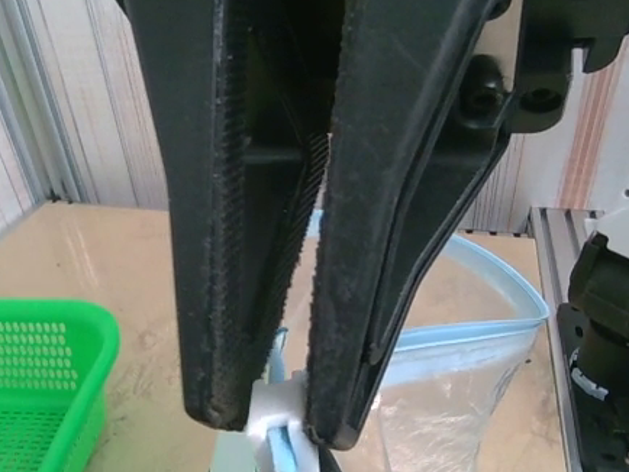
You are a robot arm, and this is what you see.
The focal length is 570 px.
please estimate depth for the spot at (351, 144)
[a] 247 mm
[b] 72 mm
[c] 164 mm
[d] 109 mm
[b]
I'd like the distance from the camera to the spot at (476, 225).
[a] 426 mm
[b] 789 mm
[b]
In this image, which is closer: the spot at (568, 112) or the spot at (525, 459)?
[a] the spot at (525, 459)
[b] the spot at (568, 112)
[a]
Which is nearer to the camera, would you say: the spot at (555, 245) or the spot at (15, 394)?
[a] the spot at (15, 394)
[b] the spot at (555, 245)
[a]
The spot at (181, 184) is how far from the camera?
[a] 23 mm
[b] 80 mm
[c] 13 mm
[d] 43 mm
[b]
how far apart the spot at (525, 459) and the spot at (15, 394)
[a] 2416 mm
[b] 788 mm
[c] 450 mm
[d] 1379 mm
[c]
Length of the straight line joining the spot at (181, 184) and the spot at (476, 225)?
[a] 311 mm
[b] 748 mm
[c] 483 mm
[b]
